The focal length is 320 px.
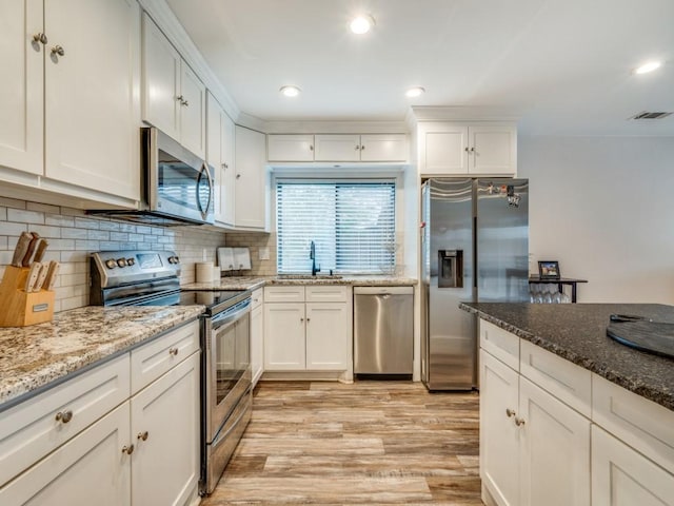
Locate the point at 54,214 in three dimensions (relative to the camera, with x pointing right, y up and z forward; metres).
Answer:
(-1.26, 0.17, 1.44)

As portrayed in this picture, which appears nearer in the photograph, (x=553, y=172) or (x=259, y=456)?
(x=259, y=456)

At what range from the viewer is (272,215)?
139 inches

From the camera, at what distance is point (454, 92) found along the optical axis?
2594 millimetres

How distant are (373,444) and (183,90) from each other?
8.13ft

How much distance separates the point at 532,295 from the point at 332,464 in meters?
2.59

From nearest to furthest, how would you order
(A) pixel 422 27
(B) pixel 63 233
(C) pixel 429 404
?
(B) pixel 63 233, (A) pixel 422 27, (C) pixel 429 404

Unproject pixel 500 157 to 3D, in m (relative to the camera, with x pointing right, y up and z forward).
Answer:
(1.50, 0.87, 2.94)

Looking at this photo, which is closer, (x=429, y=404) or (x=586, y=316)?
(x=586, y=316)

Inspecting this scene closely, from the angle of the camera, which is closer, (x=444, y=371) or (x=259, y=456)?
(x=259, y=456)

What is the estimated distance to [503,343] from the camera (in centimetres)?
133

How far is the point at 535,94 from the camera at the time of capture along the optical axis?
2.60 m

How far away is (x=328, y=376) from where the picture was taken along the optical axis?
3.04 m

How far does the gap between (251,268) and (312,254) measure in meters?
0.70

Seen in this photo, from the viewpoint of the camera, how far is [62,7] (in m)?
1.09

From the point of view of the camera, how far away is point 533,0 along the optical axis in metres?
1.62

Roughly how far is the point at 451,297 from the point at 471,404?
33.4 inches

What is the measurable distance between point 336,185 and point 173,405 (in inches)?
110

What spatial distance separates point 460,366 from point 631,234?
2572mm

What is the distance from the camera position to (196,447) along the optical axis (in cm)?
151

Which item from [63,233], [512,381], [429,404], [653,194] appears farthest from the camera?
[653,194]

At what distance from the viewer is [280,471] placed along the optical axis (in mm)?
1760

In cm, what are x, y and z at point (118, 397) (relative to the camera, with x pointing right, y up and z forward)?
(-67, -44, 98)
